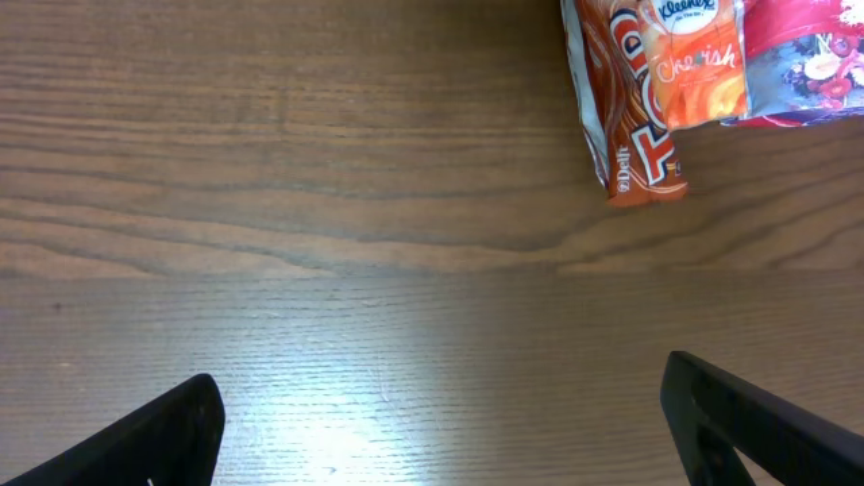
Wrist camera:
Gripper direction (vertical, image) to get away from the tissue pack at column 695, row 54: down.
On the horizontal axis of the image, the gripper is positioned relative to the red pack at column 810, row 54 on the left.
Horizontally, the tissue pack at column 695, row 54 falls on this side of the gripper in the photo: right
